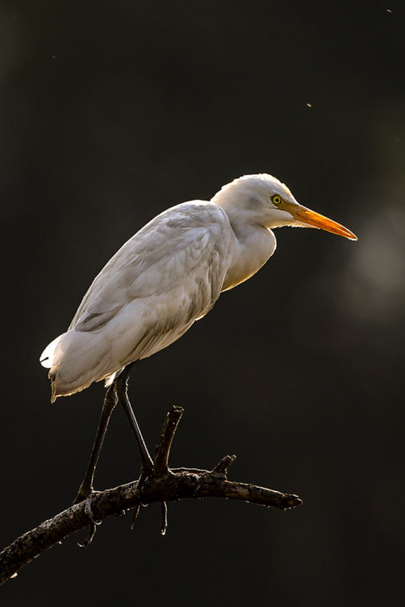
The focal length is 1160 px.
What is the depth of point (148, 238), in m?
1.037
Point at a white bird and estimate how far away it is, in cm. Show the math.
Location: (172, 281)
Edge pixels: (50, 378), (286, 186)
Span in the image = √((286 − 50)² + (378 − 186)²) = 304 px
Physical span ≈ 27.0 cm
Distance from the camera = focal length × physical span / span in the image = 1160 × 27.0 / 304 = 103.0 cm
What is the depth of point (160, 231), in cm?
104.2
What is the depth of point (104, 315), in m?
0.982
